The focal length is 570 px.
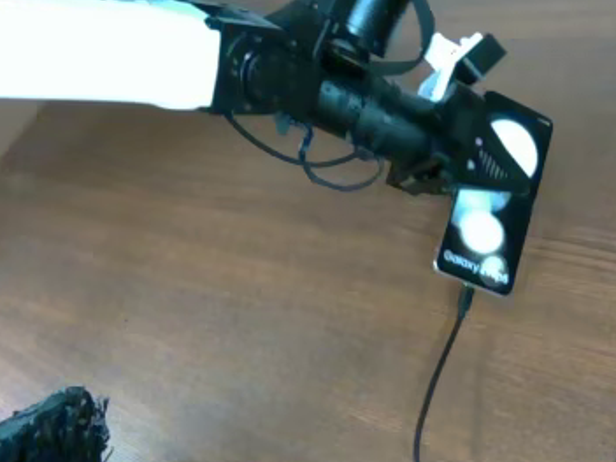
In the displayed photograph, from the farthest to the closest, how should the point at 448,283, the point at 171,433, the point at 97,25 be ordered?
the point at 171,433 → the point at 448,283 → the point at 97,25

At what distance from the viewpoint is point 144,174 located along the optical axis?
788mm

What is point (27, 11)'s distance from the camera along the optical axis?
0.282 meters

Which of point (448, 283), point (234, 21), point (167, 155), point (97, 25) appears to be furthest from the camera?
point (167, 155)

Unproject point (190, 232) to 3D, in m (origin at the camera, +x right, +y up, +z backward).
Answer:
(-0.134, -0.002, -0.680)

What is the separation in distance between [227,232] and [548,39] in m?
0.415

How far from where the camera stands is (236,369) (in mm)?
543

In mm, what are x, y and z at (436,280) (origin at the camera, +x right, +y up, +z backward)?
(114, -43, -497)

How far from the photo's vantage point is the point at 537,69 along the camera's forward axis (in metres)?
0.577

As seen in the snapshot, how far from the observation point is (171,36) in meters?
0.320

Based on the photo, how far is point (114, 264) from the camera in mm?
707

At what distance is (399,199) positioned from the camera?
566 mm

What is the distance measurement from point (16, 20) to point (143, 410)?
1.286 feet

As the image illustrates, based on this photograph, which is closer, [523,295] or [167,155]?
[523,295]

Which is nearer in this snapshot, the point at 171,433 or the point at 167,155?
the point at 171,433

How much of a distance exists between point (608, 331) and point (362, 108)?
245mm

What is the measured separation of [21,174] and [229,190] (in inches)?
16.92

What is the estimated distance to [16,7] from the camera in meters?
0.279

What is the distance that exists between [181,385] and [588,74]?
50.5 centimetres

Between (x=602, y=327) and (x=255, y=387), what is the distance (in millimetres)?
297

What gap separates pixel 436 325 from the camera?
0.472 metres

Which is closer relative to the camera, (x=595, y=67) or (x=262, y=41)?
(x=262, y=41)

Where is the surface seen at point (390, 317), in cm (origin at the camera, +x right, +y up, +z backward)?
(7.3, -7.5, -49.8)
